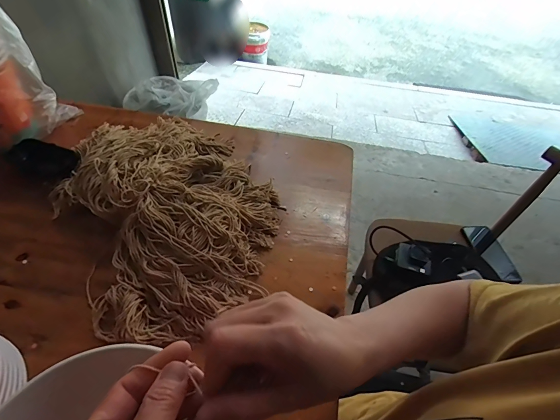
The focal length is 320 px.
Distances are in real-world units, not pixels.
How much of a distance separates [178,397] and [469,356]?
26.9cm

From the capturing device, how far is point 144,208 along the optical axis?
385 mm

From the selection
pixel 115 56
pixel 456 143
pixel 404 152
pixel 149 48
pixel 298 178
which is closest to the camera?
pixel 298 178

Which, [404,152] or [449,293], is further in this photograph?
[404,152]

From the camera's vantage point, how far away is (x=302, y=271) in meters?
0.418

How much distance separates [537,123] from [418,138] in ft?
2.660

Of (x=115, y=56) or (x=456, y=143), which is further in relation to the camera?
(x=456, y=143)

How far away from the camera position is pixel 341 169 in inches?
21.68

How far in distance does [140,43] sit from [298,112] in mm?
1111

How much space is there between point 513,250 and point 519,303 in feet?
4.064

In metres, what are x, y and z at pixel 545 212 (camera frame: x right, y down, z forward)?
(1.142, 0.013, 1.354)

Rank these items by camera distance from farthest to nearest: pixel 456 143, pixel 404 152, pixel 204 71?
pixel 204 71 → pixel 456 143 → pixel 404 152

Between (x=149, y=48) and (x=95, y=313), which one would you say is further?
(x=149, y=48)

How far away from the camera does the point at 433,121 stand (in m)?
2.099

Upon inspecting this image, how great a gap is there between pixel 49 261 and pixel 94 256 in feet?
0.181

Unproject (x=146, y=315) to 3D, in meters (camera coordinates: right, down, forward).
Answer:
(-0.149, 0.118, 0.353)

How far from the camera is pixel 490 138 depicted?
5.895ft

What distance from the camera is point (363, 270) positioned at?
0.751 metres

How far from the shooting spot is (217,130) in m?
0.601

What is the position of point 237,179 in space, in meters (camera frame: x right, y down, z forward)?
(-0.063, -0.046, 0.475)

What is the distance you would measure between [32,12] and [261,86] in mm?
1743

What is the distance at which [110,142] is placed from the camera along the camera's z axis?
1.501 ft

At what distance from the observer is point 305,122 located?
2034mm
